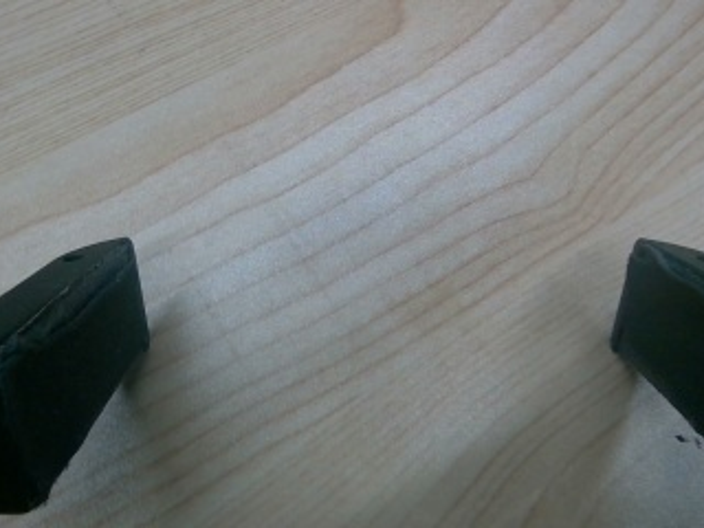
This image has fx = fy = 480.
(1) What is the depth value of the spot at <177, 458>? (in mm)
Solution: Somewhere near 87 mm.
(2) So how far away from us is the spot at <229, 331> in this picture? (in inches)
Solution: Roughly 3.8 in.
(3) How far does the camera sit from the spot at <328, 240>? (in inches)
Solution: Maybe 4.2 in.
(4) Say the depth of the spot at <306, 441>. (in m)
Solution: The depth is 0.089 m.
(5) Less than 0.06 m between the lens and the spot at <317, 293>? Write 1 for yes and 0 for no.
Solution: 0
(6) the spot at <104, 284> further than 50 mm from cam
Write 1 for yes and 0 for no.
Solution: 1
